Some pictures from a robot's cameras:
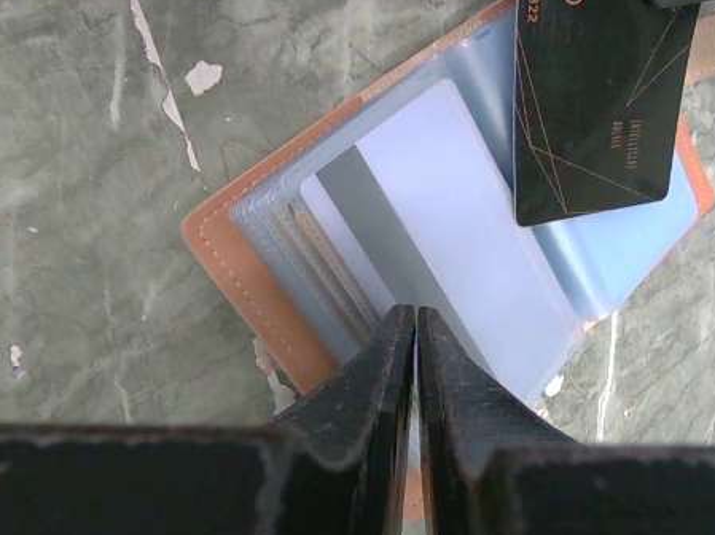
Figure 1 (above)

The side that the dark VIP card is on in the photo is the right.
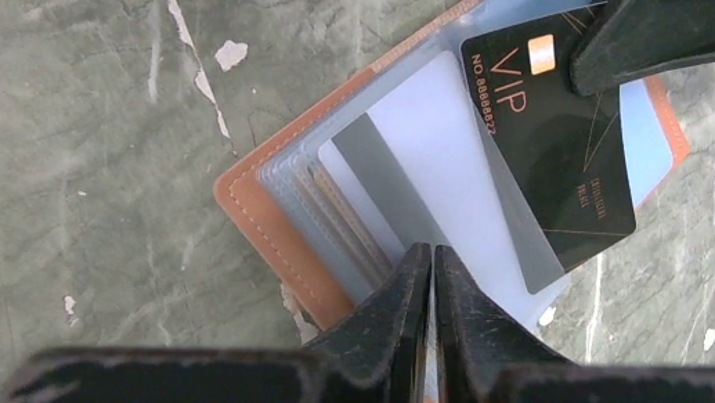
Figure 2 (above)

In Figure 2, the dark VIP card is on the right.
